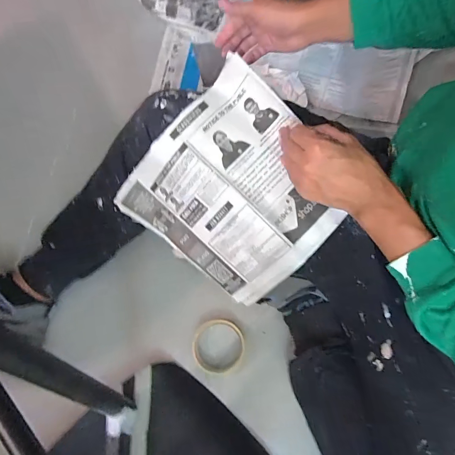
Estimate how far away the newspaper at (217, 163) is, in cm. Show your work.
Edges: (169, 125), (315, 251)
Physical size ≈ 28.3 cm
Size in the image = √((315 − 169)² + (251 − 125)²) = 193 px
Focal length ≈ 330 px
Distance from the camera = focal length × physical size / size in the image = 330 × 28.3 / 193 = 48.4 cm
